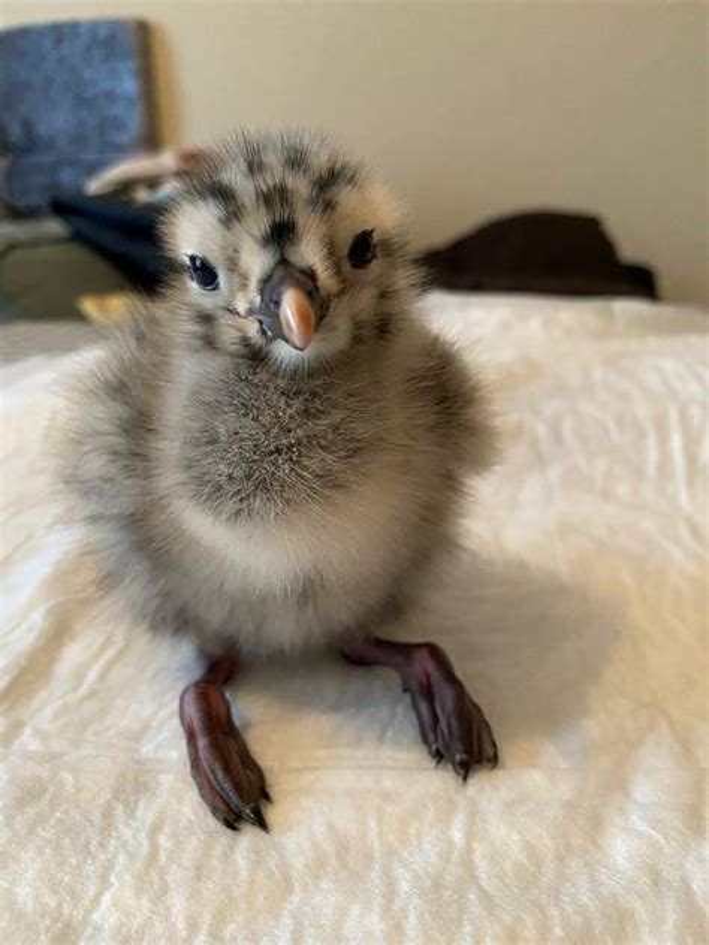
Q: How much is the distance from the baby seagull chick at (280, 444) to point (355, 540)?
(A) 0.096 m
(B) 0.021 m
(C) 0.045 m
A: B
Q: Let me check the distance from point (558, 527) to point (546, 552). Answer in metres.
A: 0.015 m
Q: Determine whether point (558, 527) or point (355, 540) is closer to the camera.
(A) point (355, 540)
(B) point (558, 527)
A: A
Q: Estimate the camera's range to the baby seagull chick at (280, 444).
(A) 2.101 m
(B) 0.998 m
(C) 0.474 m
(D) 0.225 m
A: D
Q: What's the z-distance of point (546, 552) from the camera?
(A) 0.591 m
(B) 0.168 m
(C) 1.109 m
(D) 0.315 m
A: D
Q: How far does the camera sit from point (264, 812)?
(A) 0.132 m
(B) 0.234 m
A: B
